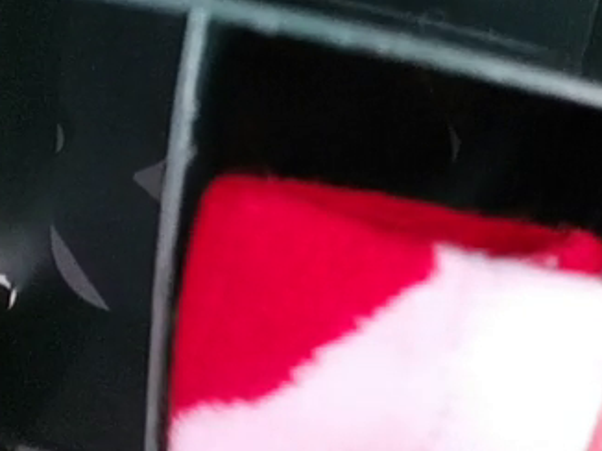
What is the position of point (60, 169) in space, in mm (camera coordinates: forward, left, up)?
(113, 45, 10)

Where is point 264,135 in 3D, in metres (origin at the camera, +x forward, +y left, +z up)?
(0.108, 0.006, 0.015)

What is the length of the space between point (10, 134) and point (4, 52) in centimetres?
1.5

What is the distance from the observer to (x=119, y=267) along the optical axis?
0.394 ft

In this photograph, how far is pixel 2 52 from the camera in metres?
0.10

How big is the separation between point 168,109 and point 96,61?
0.02 meters

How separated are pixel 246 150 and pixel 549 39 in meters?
0.06

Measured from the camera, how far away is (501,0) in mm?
102

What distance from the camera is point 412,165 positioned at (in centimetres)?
11.0

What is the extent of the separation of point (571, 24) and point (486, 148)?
2.8cm

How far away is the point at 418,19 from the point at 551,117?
0.099ft

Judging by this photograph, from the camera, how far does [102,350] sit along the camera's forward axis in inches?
5.01

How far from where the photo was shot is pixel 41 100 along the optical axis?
0.11 meters

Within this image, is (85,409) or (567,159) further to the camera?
(85,409)

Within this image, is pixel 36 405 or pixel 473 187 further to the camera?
pixel 36 405

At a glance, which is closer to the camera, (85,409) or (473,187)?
(473,187)

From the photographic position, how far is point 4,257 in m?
0.12

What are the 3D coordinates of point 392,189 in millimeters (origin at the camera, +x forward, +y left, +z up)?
(111, -16, 6)

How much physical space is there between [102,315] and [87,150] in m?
0.03

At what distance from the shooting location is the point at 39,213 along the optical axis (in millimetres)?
116

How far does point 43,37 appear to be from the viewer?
0.341 feet
